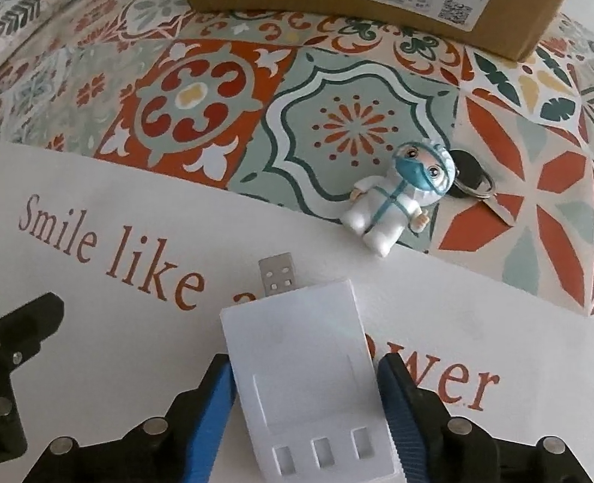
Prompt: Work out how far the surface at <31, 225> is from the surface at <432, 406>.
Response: roughly 0.225 m

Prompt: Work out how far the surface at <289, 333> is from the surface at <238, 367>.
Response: roughly 0.021 m

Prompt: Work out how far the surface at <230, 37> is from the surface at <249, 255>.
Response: roughly 0.145 m

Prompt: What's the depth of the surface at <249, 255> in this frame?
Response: 0.139 m.

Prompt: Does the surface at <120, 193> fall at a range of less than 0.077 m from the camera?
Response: No

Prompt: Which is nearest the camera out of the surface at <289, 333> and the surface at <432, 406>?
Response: It looks like the surface at <432, 406> is nearer.

